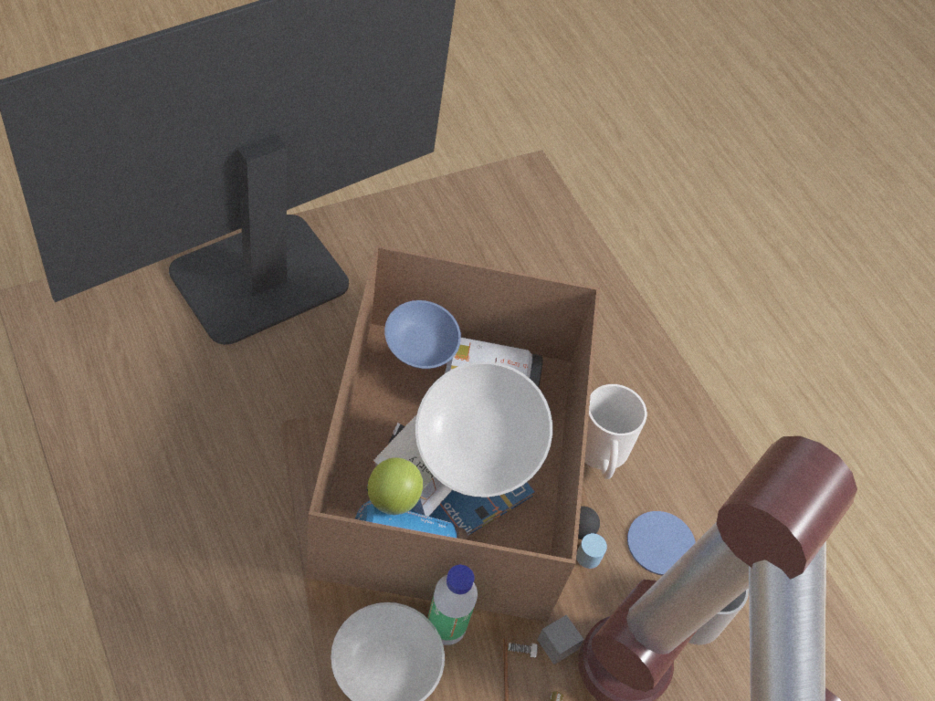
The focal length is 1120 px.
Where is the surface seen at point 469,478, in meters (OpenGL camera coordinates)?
(0.003, -0.154, -1.346)

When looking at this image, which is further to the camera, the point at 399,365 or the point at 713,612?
the point at 399,365

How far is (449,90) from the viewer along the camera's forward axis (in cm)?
324.4

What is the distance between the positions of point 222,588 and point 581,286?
592 mm

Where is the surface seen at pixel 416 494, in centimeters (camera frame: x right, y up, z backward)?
(-5.9, -16.6, -129.8)

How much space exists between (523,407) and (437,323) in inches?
8.22

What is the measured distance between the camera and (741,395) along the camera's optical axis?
2.747m

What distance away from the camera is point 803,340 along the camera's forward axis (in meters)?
2.874

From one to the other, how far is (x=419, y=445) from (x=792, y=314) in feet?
6.031

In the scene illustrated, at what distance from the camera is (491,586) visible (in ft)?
4.333

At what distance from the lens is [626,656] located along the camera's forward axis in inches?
48.53

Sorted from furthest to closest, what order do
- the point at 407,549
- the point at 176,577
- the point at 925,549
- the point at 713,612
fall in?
the point at 925,549
the point at 176,577
the point at 407,549
the point at 713,612

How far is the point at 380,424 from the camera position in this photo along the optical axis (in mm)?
1510

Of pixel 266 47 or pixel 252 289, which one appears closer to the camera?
pixel 266 47

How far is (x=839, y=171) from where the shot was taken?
3.260 m

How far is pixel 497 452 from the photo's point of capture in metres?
1.361

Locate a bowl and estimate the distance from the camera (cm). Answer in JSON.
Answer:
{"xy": [387, 654], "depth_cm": 132.7}

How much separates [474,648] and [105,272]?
2.151ft
